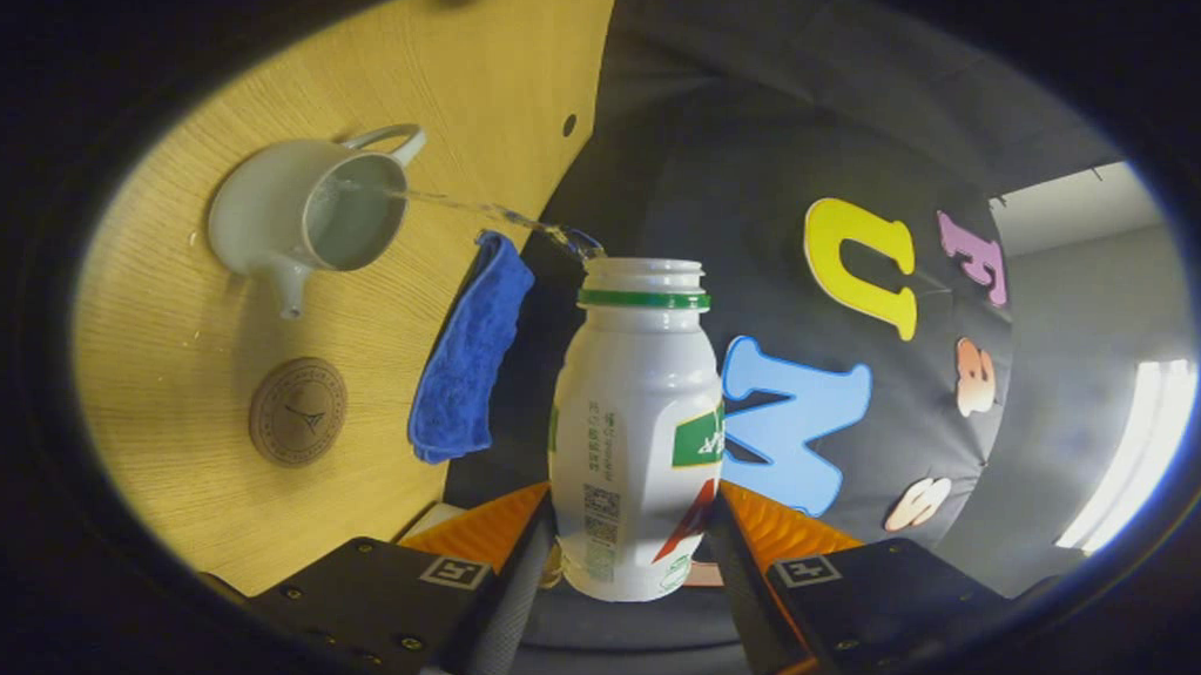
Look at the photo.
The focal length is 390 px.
how wide the bottle is in centimeters? Answer: roughly 5.2 cm
